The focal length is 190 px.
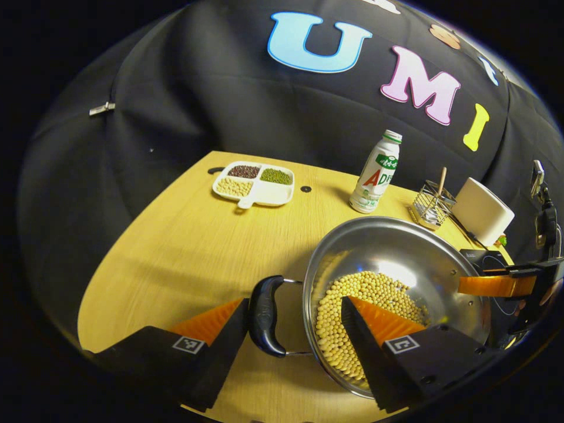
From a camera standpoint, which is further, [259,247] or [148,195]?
[148,195]

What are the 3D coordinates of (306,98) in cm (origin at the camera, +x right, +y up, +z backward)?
(6.8, 39.8, -48.0)

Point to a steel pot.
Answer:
(388, 247)

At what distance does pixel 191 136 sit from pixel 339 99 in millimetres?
493

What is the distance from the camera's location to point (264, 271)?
0.228 m

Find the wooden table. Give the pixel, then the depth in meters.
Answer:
(183,247), 0.232 meters

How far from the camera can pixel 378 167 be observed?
324 mm

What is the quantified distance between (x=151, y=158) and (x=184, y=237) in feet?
1.605

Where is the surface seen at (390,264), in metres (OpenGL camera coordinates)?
(0.170, -0.095, -0.250)

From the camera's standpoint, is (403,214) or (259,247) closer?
(259,247)

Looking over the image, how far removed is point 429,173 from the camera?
0.597 meters

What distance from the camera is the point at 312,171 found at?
1.761 ft

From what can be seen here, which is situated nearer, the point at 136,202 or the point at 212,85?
the point at 212,85

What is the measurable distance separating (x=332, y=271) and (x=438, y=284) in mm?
193

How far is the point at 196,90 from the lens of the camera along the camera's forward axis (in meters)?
0.411

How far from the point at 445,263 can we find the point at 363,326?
23.8cm

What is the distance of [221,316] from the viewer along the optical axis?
0.344 feet

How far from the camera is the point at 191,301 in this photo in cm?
17.1

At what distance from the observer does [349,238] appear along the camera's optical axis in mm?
232
